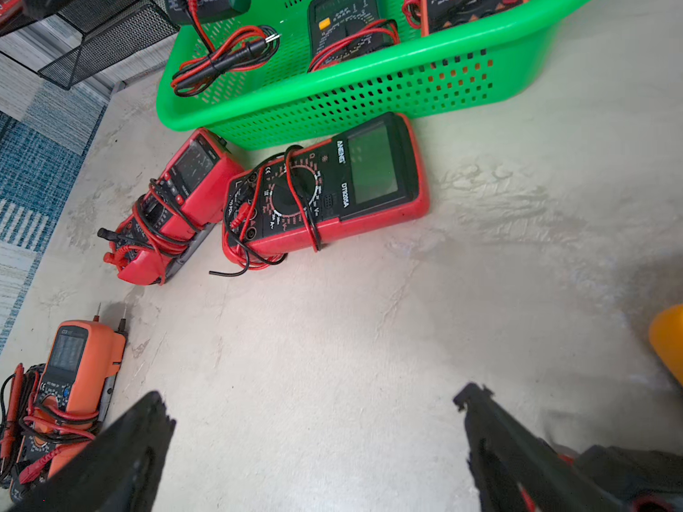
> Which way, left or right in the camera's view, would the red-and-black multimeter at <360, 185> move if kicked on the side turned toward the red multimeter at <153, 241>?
right
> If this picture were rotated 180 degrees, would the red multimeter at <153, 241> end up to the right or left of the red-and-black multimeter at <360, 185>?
right
